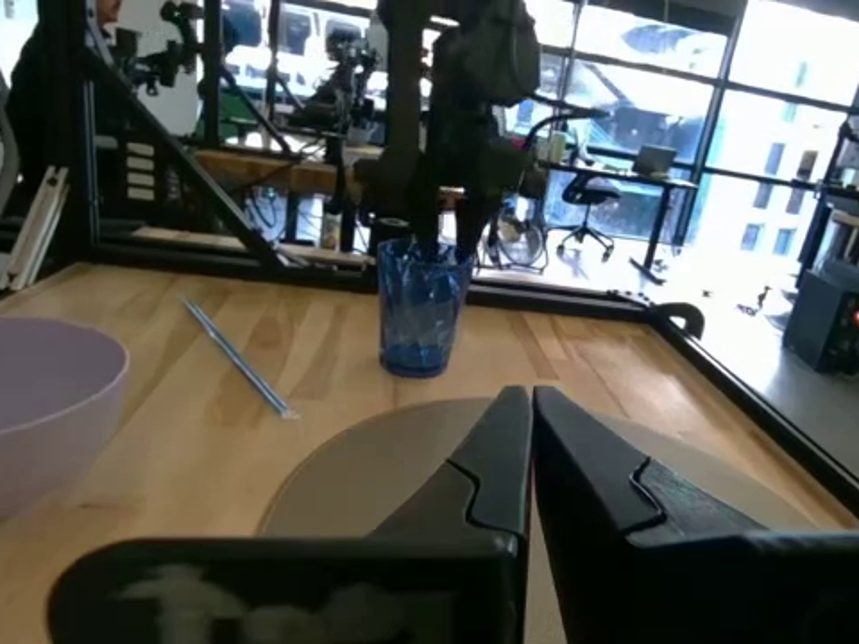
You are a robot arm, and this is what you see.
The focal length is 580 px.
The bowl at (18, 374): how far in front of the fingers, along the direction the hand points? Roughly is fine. Roughly 22 cm.
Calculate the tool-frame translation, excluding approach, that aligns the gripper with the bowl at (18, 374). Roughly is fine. 30 cm left and 10 cm down.
